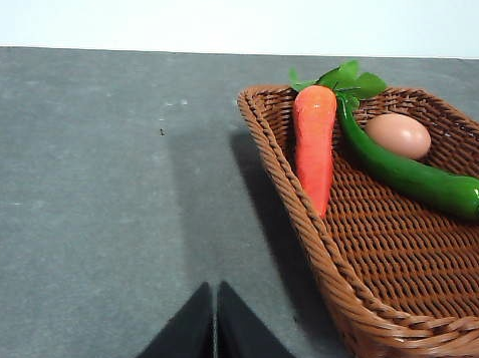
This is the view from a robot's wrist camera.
| the brown egg tip-to-tip length (cm) | 5.8 |
| foreground pick, the green chili pepper vs the basket | basket |
